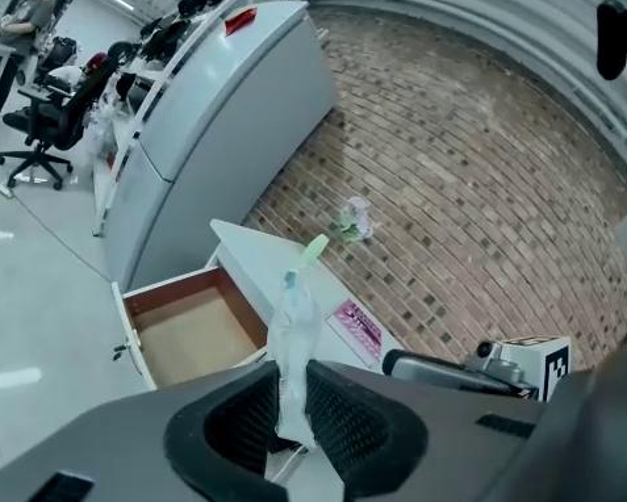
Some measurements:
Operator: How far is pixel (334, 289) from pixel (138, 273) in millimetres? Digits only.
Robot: 966
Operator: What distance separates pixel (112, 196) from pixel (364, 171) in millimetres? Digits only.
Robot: 1482
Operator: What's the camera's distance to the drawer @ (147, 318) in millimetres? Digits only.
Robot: 436
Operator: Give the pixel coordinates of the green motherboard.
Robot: Not in the image.
